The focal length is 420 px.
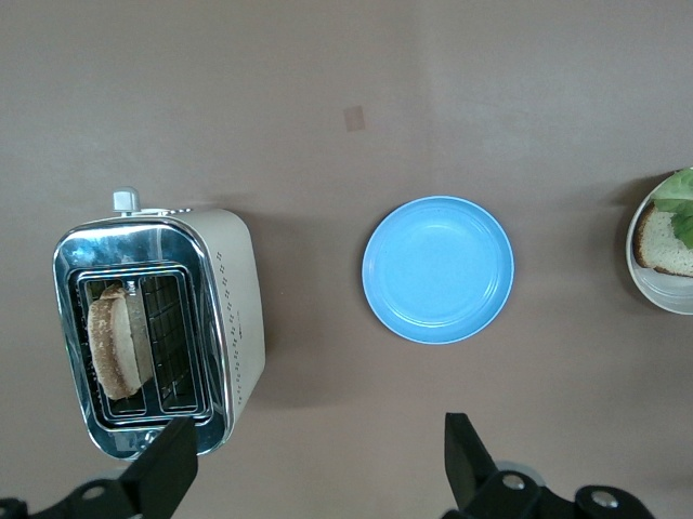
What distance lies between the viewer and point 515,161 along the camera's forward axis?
548 millimetres

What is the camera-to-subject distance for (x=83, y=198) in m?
0.558

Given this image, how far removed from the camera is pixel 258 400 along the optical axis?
2.001 ft

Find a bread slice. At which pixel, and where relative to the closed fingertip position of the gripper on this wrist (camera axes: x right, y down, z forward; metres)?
[114, 341], offset (-0.194, 0.005, 0.197)

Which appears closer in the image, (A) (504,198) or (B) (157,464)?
(B) (157,464)

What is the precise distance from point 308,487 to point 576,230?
53.9 cm

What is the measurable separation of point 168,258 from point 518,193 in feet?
1.428

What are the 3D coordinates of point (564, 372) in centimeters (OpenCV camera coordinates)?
(30.9, 15.6, 59.9)

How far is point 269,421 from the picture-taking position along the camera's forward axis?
616mm

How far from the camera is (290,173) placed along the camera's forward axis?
1.811 feet

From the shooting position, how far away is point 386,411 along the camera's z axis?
61.2cm

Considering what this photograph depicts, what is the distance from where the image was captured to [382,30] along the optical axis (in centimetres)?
52.1

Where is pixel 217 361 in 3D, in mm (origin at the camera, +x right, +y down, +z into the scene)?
(-130, 95, 409)

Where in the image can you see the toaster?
[162,330]

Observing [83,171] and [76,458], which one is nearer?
[83,171]

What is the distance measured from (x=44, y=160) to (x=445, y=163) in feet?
1.734

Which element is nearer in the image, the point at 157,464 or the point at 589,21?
the point at 157,464

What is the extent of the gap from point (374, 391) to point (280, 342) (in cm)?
15.2

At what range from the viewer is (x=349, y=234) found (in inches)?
22.28
